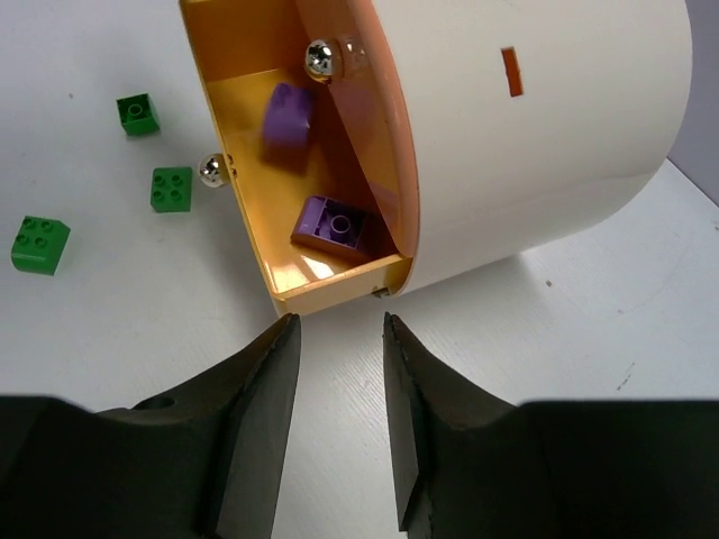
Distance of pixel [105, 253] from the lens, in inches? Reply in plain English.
Looking through the camera, pixel [105, 253] is about 16.1 in away.
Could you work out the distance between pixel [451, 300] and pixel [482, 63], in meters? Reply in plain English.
The actual distance between pixel [451, 300] and pixel [482, 63] is close to 0.251 m.
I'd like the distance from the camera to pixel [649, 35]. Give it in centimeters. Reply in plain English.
Pixel [649, 35] is at a depth of 22.5 cm.
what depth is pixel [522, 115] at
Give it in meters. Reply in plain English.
The estimated depth of pixel [522, 115] from the camera is 0.211 m.
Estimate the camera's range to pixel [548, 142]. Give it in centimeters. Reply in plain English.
From where the picture was taken, pixel [548, 142] is about 22.4 cm away.
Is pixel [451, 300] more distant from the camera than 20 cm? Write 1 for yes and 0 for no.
1
